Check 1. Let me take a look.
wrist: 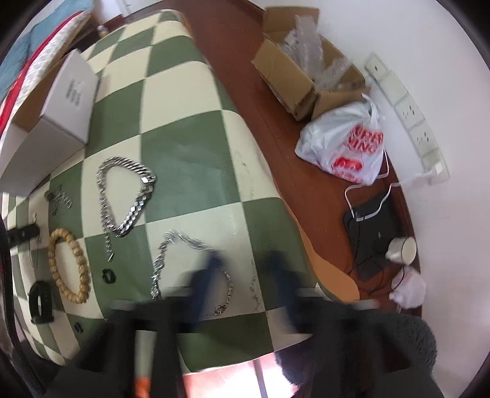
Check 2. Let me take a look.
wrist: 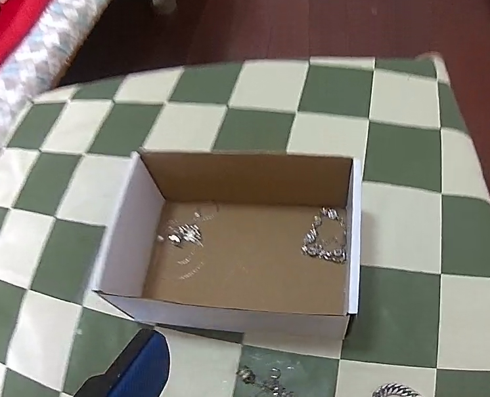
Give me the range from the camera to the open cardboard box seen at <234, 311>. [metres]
0.247

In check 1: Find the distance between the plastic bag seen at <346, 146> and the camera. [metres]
0.445

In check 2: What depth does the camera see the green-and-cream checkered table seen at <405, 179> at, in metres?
0.354

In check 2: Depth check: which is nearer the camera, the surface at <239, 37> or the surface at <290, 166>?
surface at <290, 166>

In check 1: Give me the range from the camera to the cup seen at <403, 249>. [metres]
0.440

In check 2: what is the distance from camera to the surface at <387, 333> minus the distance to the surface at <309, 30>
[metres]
-0.928

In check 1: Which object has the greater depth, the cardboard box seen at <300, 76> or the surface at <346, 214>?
surface at <346, 214>

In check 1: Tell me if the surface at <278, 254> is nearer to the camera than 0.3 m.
Yes

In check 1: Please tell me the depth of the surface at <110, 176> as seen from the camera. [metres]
0.136

